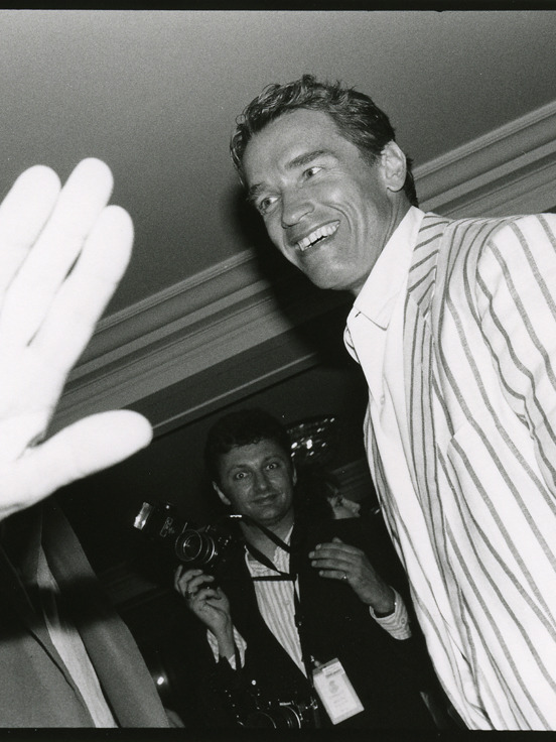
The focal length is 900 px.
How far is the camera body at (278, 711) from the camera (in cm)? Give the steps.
Edges: (226, 705), (320, 708)
True span: about 14.6 cm
Apparent span = sqrt((320 - 226)^2 + (708 - 705)^2) = 94 px
Depth = focal length * true span / apparent span = 900 * 14.6 / 94 = 139.8 cm
